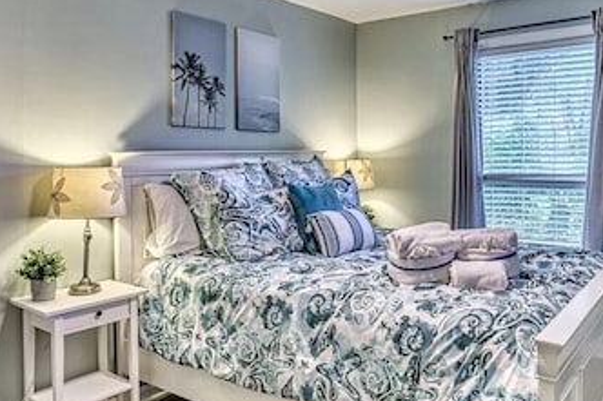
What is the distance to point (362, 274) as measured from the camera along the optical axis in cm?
255

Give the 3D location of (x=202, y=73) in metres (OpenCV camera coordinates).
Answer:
(-0.61, -0.81, 3.55)

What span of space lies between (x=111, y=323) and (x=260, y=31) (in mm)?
2115

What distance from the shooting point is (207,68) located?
3.58 metres

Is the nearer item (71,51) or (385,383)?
(385,383)

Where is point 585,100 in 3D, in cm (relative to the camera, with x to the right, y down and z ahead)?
(195, -68, 357)

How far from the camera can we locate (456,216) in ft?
13.5

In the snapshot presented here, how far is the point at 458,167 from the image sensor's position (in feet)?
13.4

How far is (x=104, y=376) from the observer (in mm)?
3050

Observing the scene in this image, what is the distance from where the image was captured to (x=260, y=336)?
97.9 inches

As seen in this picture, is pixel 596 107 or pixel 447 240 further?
pixel 596 107

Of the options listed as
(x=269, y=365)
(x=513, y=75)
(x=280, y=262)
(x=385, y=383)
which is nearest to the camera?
(x=385, y=383)

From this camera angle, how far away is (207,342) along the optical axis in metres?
2.71

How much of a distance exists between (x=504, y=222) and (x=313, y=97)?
5.82 ft

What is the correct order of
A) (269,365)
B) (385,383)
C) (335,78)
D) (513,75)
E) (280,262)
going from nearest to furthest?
(385,383)
(269,365)
(280,262)
(513,75)
(335,78)

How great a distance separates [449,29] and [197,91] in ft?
6.66

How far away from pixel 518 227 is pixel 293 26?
2.27 metres

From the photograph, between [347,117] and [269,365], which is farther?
[347,117]

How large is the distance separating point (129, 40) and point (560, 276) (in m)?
2.56

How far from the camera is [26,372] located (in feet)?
9.33

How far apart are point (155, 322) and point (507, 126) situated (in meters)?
2.71

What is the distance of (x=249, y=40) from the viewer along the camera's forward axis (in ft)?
12.6

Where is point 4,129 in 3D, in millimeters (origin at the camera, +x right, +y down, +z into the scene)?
(-1345, -338, 2735)
